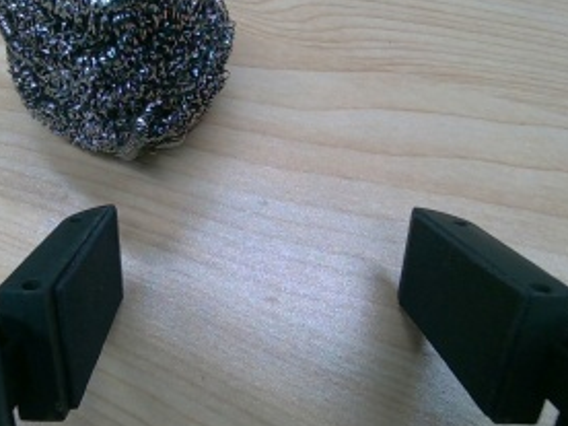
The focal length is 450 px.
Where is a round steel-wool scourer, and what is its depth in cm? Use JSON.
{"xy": [118, 40], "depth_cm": 9.1}
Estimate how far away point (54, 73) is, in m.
0.10
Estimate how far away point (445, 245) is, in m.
0.08
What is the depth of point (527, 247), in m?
0.11
